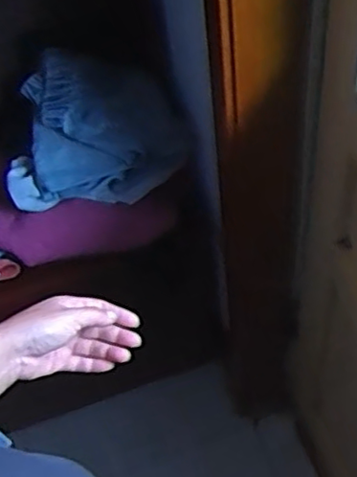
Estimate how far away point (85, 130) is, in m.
1.047
